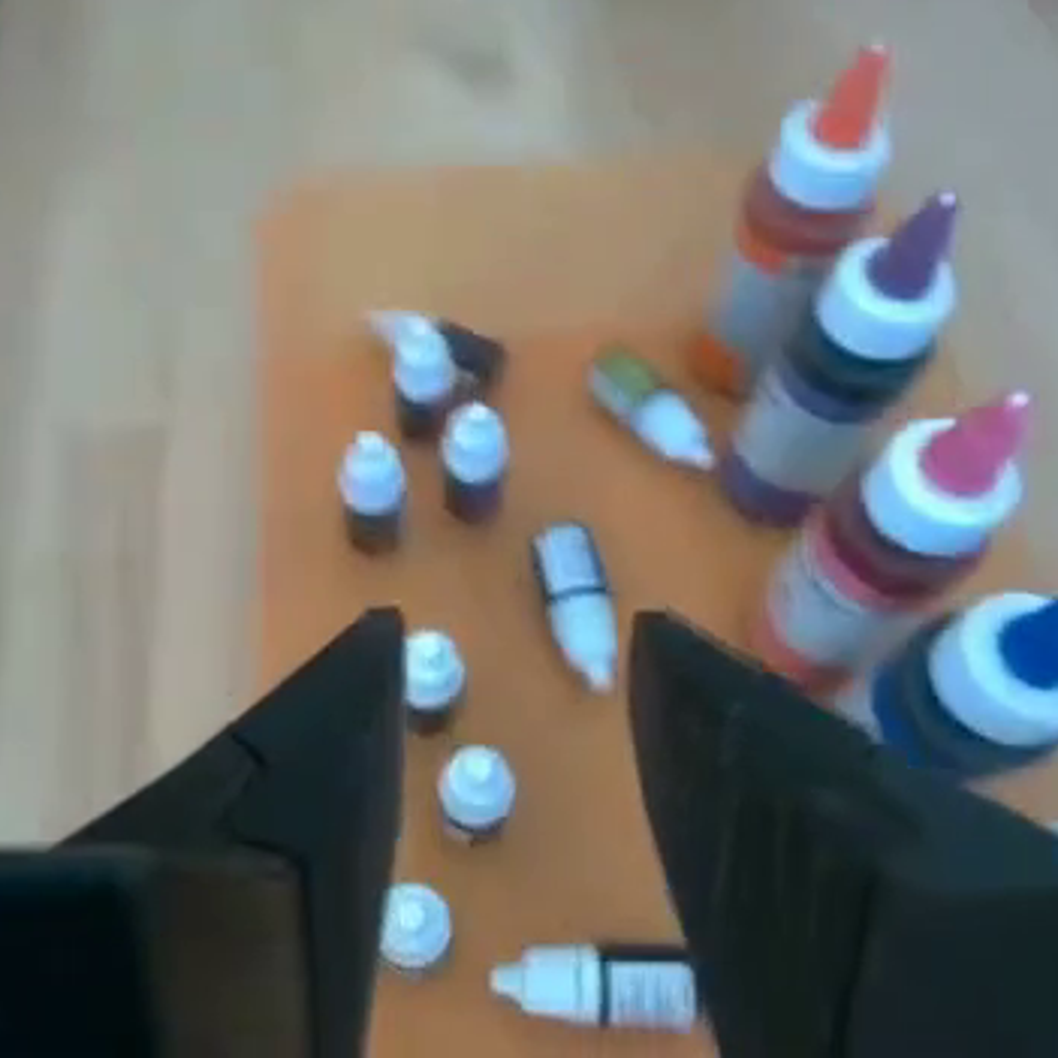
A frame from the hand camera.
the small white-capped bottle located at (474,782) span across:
19 mm.
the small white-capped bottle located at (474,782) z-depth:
241 mm.
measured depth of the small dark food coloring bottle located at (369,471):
280 mm.
